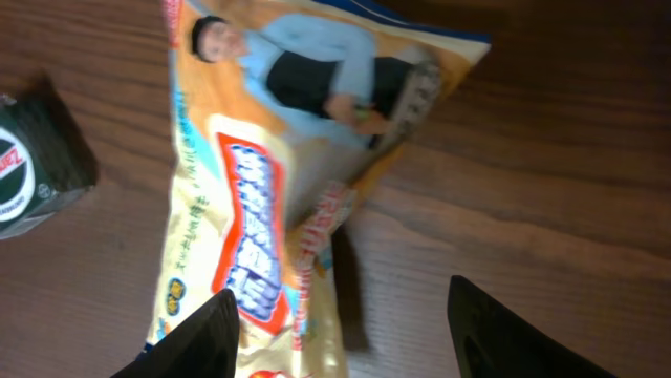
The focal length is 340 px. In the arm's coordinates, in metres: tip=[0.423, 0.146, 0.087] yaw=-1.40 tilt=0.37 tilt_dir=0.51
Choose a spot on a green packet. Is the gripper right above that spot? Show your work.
Green packet: at (47, 162)
Going straight down, the gripper lands at: (355, 238)
Gap right in the picture ≈ -0.166 m
Gap up in the picture ≈ 0.041 m
Picture right, in the arm's axes = (cos(yaw), sin(yaw)) = (cos(-1.40), sin(-1.40)) = (0.170, -0.985)
Picture up, in the arm's axes = (-sin(yaw), cos(yaw)) = (0.985, 0.170)
Move = gap right * picture right + gap up * picture up = -0.166 * (0.170, -0.985) + 0.041 * (0.985, 0.170) = (0.012, 0.170) m
Goal = tip + move = (0.423, 0.146) + (0.012, 0.170) = (0.435, 0.316) m
Distance to move = sqrt(0.012^2 + 0.170^2) = 0.170 m
Lined up (within 0.02 m)? 0.170 >= 0.02, so no
